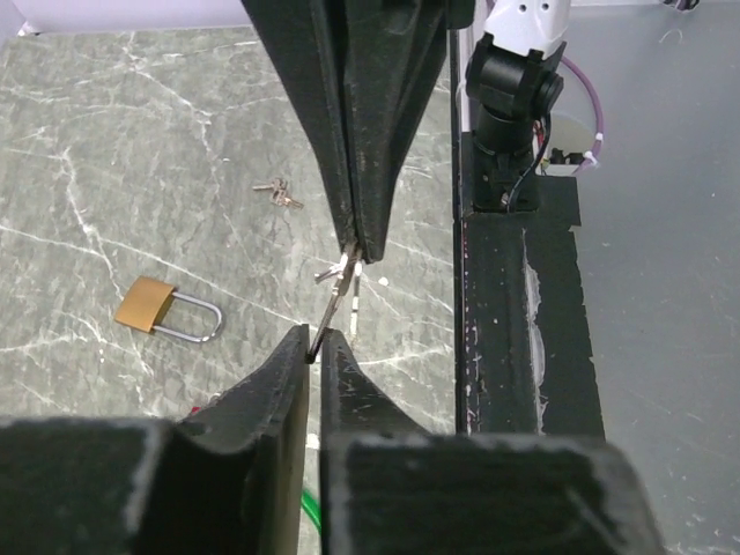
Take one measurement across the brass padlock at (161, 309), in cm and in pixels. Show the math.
Actual size ≈ 11.1 cm
Opposite edges: (124, 297), (220, 329)
Apparent size = sqrt((220 - 124)^2 + (329 - 297)^2) = 101 px
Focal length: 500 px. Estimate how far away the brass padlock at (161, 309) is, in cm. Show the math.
Depth = focal length * actual size / apparent size = 500 * 11.1 / 101 = 55.0 cm
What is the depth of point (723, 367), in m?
0.448
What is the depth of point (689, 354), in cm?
45.6
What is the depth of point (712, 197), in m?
0.529
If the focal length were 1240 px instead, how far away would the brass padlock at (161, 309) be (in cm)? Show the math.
Depth = focal length * actual size / apparent size = 1240 * 11.1 / 101 = 136.3 cm
